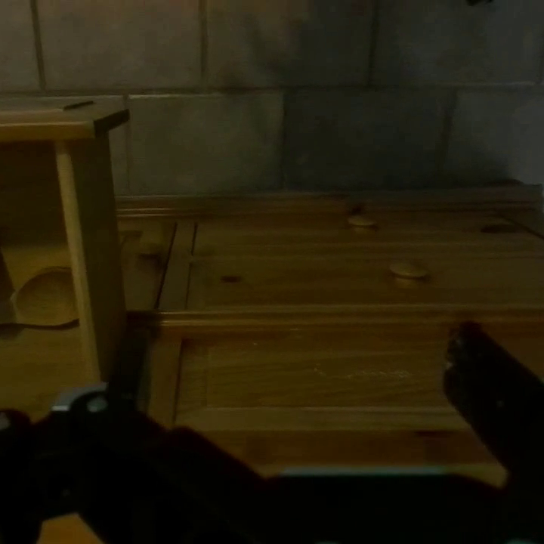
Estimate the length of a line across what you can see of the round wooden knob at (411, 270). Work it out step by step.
Real span ≈ 4.8 cm
Opposite edges: (390, 270), (428, 270)
Apparent span = 428 - 390 = 38 px
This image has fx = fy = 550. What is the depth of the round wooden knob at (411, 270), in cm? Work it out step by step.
Depth = focal length × real span / apparent span = 550 × 4.8 / 38 = 69.5 cm
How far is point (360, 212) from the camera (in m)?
0.980
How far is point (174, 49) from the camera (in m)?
1.024
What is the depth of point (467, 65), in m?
1.021
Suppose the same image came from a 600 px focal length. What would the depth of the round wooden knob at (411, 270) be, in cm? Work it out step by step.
Depth = focal length × real span / apparent span = 600 × 4.8 / 38 = 75.8 cm
